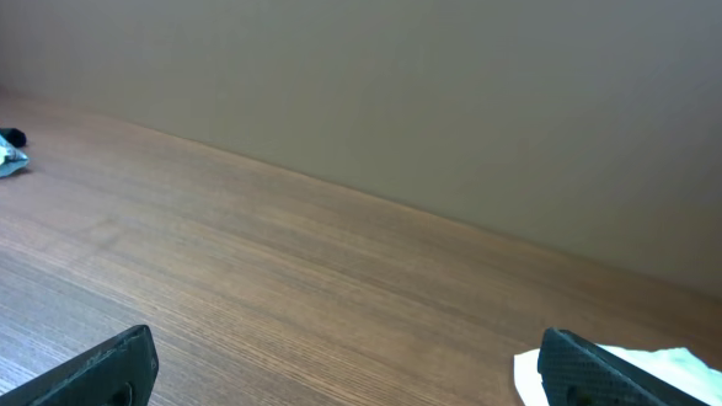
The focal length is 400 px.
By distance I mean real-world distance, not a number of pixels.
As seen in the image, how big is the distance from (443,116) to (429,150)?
0.06 metres

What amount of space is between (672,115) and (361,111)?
1.315 ft

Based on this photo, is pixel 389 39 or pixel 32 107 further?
pixel 32 107

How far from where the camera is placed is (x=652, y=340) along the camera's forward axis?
0.44 m

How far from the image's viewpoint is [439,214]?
631 mm

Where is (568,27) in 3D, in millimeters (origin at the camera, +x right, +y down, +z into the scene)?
(254, -215, 486)

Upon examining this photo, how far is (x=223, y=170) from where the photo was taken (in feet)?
2.09

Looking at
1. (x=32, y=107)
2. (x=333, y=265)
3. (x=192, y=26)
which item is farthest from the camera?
(x=32, y=107)

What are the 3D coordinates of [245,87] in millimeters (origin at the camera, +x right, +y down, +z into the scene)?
(-191, -190, 655)

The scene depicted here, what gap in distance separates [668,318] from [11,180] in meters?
0.83

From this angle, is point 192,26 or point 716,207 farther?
point 192,26

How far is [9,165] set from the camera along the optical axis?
0.50 metres

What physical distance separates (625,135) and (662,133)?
0.130 ft

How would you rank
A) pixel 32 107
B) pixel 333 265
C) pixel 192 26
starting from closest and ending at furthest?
1. pixel 333 265
2. pixel 192 26
3. pixel 32 107

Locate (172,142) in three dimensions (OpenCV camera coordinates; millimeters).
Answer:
(-337, -109, 708)

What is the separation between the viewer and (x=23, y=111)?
715 millimetres

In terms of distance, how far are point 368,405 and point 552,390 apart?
0.24 m

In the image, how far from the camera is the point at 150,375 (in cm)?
9.2

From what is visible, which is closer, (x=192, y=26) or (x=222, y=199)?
(x=222, y=199)

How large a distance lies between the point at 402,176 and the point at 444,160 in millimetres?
70

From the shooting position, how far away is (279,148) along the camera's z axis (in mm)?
678

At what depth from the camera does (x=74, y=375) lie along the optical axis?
6.7cm

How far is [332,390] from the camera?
0.30 m
